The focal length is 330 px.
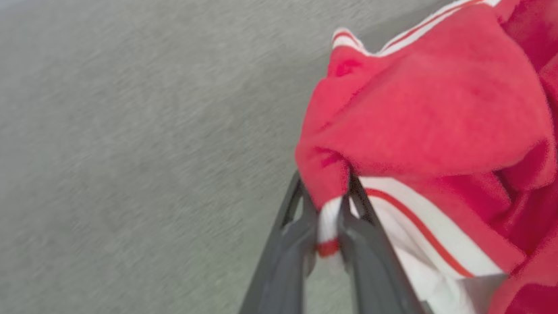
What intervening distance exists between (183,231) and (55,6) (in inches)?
7.18

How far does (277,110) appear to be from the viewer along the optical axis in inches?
7.67

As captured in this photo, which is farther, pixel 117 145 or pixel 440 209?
pixel 117 145

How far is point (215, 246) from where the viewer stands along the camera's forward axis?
0.619ft

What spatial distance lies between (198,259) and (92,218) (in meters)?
0.066

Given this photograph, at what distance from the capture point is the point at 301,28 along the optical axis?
0.203 meters

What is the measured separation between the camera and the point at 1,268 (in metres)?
0.209

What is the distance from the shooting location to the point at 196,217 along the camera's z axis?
0.633ft

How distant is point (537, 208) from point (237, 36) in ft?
0.611

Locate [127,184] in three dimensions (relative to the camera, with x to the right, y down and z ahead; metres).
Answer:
(-0.085, 0.015, 0.203)

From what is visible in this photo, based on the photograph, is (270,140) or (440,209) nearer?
(440,209)

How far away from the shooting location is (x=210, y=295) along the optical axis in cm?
18.6

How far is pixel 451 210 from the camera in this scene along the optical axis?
0.390ft

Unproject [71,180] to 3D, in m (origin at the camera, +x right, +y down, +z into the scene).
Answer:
(-0.118, 0.013, 0.209)

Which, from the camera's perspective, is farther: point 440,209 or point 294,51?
point 294,51

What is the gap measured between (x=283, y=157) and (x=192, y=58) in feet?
0.281

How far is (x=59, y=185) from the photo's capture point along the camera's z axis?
210 millimetres

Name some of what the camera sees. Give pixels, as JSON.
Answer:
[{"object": "garment", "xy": [457, 114]}]
